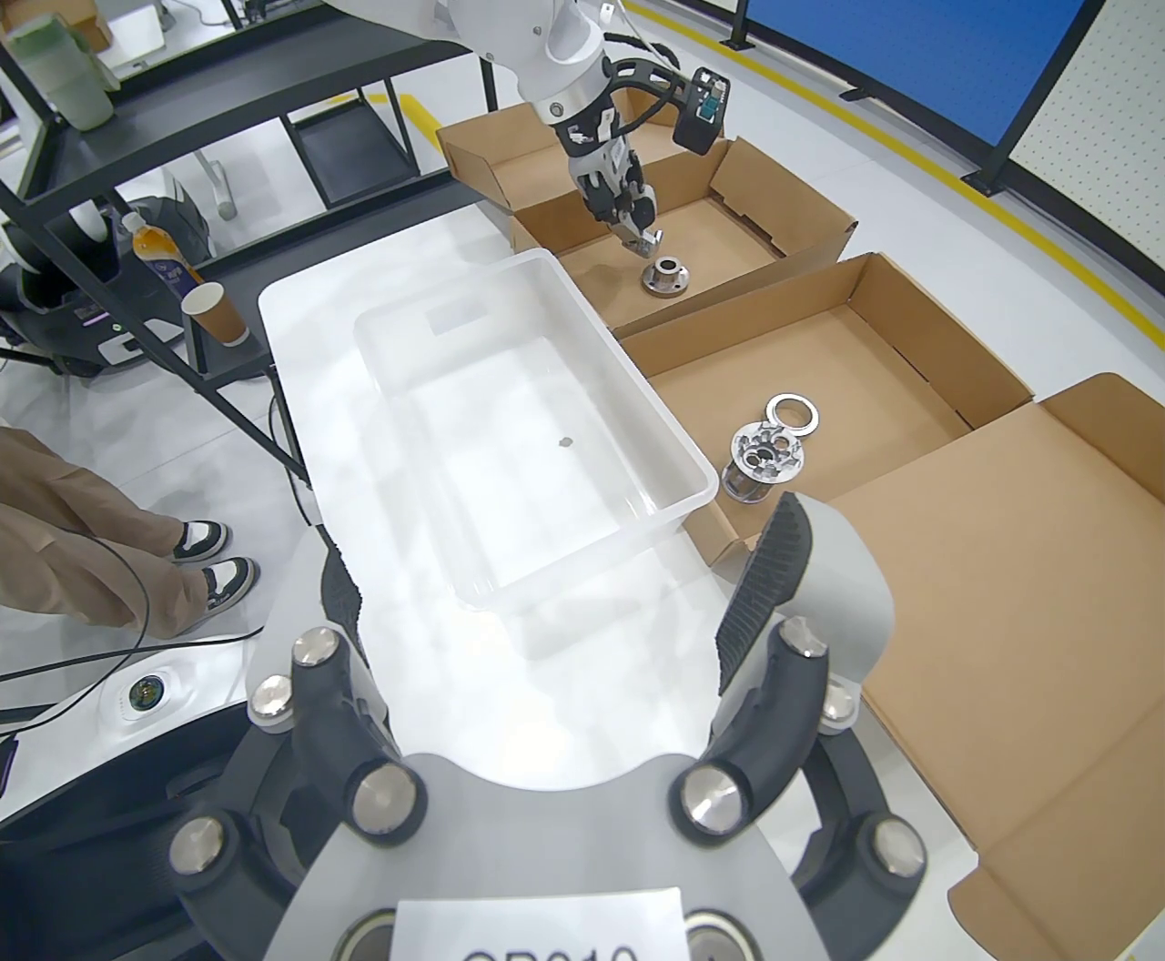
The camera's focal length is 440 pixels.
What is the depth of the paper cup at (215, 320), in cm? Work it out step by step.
True size ≈ 14.6 cm
Endpoints: (195, 287), (231, 346)
Size in the image = √((231 - 195)² + (346 - 287)²) = 69 px
Depth = focal length · true size / size in the image = 440 · 14.6 / 69 = 93.1 cm
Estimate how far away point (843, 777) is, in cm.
7.1
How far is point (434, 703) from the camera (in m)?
0.329
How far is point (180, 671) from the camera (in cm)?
57.4
